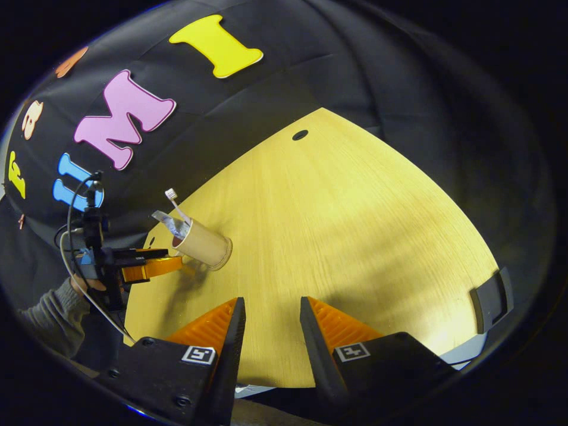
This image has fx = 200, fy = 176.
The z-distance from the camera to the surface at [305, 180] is 0.38 m.
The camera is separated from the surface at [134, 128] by 0.44 m.
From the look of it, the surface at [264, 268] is 0.30 m from the camera.
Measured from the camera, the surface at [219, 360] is 0.06 m away.
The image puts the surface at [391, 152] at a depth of 0.28 m.
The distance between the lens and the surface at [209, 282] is 0.35 m.
